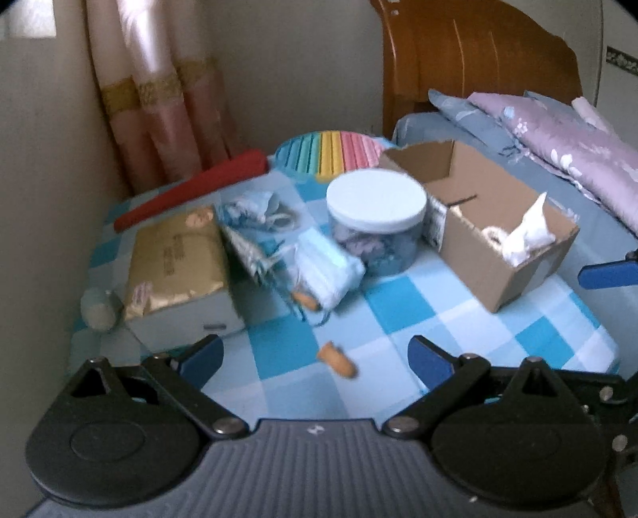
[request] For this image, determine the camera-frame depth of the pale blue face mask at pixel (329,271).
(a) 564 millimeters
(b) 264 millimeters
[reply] b
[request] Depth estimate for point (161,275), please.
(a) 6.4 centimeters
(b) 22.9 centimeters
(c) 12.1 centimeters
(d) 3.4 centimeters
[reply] b
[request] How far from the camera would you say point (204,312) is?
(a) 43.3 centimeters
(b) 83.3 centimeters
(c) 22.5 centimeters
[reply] c
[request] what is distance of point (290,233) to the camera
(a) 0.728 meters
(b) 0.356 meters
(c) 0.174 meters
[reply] b
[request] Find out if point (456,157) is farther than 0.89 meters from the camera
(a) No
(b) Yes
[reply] a
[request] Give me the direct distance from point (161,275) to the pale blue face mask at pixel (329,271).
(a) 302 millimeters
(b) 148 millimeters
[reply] b
